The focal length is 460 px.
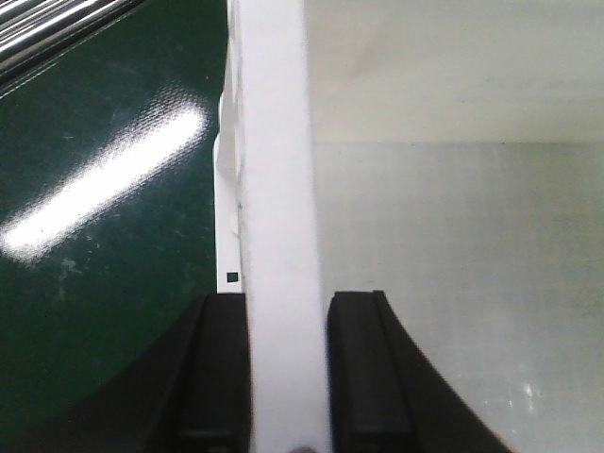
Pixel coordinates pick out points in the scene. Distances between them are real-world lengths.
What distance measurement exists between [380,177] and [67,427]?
29.5cm

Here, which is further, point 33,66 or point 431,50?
point 33,66

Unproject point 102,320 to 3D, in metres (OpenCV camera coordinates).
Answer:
(-0.146, 0.088, 0.369)

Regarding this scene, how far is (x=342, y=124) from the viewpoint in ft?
1.00

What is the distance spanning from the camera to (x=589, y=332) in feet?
1.14

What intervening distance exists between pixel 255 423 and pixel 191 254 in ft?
1.03

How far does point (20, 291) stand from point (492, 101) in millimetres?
369

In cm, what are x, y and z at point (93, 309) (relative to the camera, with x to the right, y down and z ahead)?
(-15.3, 8.0, 37.1)

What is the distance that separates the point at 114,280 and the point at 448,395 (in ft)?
1.14

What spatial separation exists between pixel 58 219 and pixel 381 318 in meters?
0.36

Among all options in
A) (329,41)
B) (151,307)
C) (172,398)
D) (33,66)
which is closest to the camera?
(172,398)

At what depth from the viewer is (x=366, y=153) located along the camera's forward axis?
1.117ft

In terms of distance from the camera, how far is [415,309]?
1.068ft

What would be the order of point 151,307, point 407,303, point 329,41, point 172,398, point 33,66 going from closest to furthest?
1. point 172,398
2. point 329,41
3. point 407,303
4. point 151,307
5. point 33,66

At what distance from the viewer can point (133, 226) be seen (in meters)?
0.40

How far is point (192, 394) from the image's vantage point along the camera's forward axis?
0.264 ft

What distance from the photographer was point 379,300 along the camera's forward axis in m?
0.10

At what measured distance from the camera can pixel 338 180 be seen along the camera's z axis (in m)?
0.34

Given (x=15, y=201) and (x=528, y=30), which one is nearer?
(x=528, y=30)

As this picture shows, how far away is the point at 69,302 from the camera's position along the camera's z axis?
370mm

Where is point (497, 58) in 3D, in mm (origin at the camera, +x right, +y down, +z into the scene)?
(109, -77, 245)

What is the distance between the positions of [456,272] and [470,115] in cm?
11.0

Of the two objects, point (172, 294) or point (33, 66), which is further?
point (33, 66)
